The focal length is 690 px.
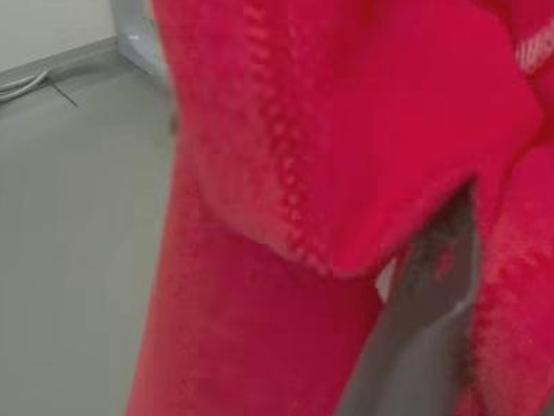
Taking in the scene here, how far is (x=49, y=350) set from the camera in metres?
0.766

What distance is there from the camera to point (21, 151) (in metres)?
0.988

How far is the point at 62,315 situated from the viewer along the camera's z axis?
0.797m

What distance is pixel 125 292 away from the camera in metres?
0.811

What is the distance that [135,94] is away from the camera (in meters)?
1.079

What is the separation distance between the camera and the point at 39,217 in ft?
2.957

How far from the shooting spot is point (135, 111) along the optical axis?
3.434 ft
